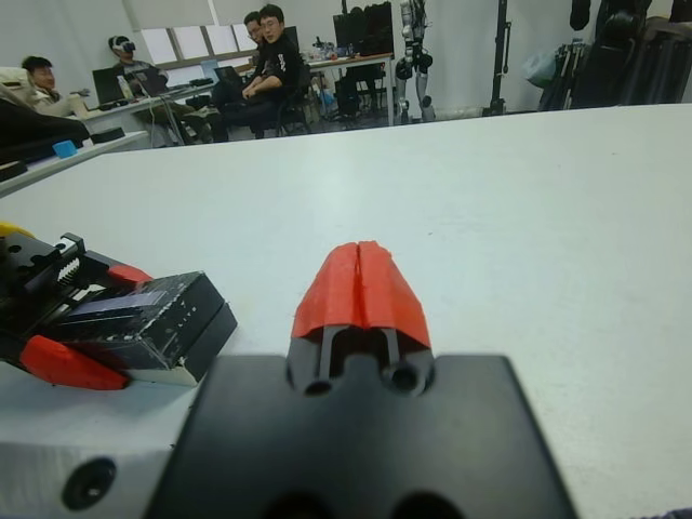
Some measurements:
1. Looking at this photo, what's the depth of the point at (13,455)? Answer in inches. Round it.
6 in from the camera.
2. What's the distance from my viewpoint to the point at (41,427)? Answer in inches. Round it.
The point at (41,427) sits about 7 in away.
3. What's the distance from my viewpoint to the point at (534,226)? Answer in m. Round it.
I'd estimate 0.26 m.
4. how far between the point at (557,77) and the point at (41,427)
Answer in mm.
Roughly 2748 mm.
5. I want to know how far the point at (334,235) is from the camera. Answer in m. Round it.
Around 0.30 m.
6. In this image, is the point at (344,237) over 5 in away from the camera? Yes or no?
Yes
